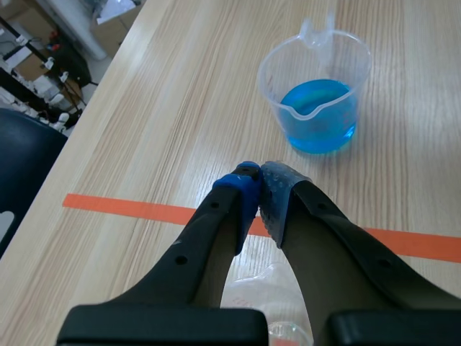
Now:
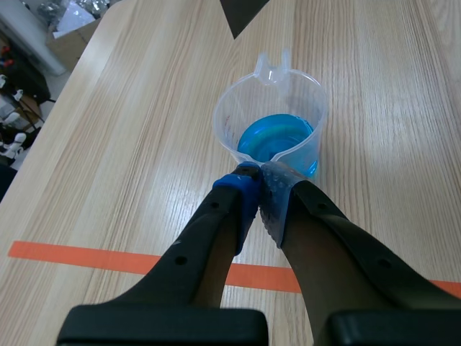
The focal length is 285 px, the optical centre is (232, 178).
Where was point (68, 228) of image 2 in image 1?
[115, 183]
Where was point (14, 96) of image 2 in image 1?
[60, 77]
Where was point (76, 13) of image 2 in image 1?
[118, 0]
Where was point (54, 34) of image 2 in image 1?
[97, 20]
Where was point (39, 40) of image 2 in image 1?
[84, 26]
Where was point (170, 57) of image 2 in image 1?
[212, 31]
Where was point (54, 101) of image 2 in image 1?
[94, 84]
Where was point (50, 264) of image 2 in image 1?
[99, 213]
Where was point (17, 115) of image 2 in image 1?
[62, 97]
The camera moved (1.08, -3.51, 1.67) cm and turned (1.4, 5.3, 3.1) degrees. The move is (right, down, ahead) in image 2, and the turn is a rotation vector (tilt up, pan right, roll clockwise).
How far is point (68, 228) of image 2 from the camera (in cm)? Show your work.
Same point in image 1: (115, 183)
Lens distortion: small
Corrected for the turn = (115, 183) rotated by (-1.4, -5.3, -3.1) degrees = (83, 198)
Shift in y = 198 − 228 = -30 px
Pixels from centre = 198 − 178 = 20 px
Depth = (focal length × move down − pixels from centre × move ahead) ÷ shift = (285 × (-3.51) − 20 × 1.67) ÷ (-30) = (-1000.35 − 33.4) ÷ (-30) = -1033.75 ÷ (-30) = 34.5 cm
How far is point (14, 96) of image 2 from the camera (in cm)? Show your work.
Same point in image 1: (60, 77)
Lens distortion: small
Corrected for the turn = (60, 77) rotated by (-1.4, -5.3, -3.1) degrees = (18, 89)
Shift in y = 89 − 96 = -7 px, too small to triangulate
Depth by eye ≈ 165.6 cm
